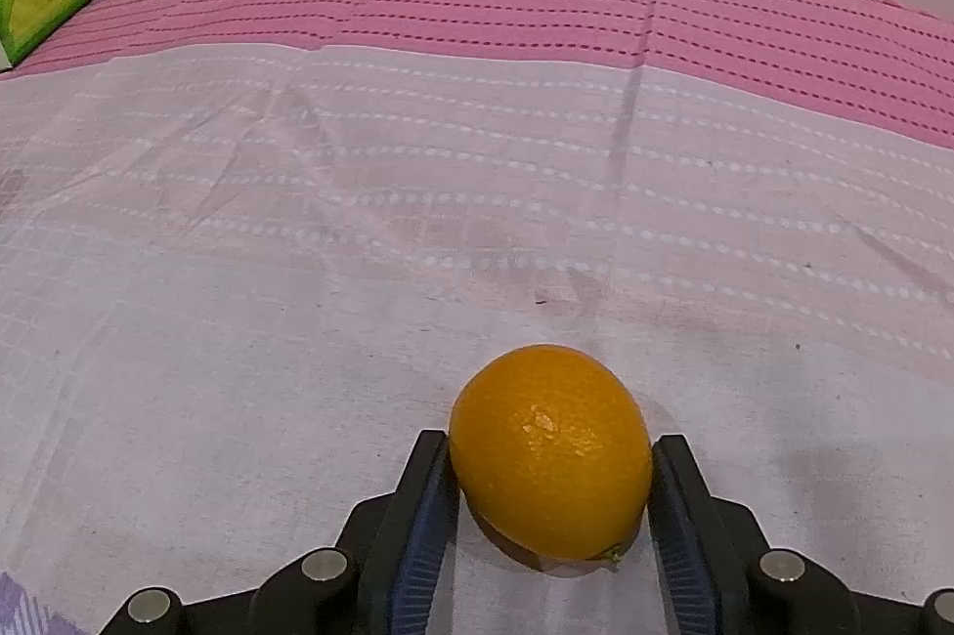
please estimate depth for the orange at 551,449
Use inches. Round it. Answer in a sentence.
By my estimate, the orange at 551,449 is 4 inches from the camera.
